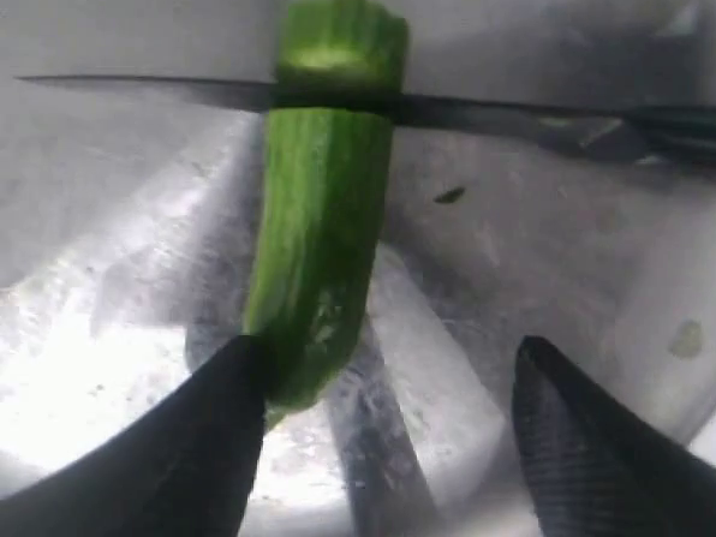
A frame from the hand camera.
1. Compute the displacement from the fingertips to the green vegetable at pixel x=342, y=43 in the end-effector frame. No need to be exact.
1cm to the left, 6cm up and 2cm forward from the fingertips.
